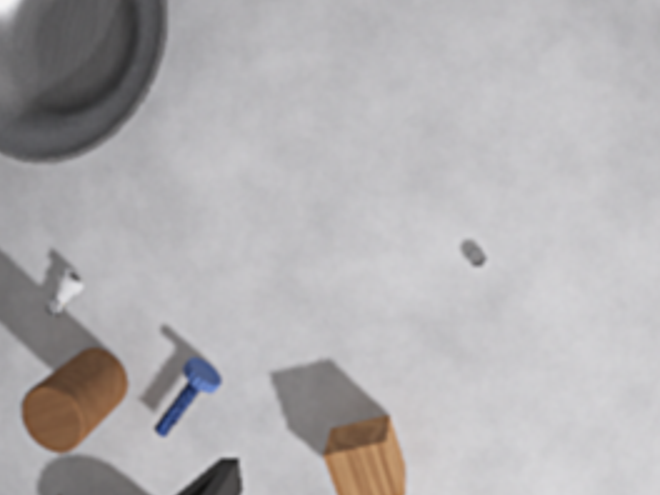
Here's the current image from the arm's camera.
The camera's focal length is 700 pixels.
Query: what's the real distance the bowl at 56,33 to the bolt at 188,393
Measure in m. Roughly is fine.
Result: Best guess: 0.23 m.
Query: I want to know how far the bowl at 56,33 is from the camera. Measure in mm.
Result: Looks like 382 mm.
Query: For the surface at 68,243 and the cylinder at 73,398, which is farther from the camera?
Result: The surface at 68,243 sits farther back.
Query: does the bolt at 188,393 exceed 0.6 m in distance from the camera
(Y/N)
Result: N
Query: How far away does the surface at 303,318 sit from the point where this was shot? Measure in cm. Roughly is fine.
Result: Somewhere near 40 cm.
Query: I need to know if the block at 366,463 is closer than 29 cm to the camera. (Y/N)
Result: N
